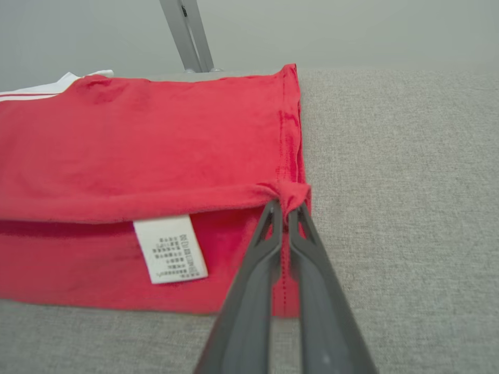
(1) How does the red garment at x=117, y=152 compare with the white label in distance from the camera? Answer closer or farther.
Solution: Farther.
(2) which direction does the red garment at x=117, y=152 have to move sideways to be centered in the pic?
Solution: Right.
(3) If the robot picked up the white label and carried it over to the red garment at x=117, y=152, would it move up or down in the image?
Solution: Up.
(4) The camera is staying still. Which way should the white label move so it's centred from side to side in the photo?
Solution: Right.
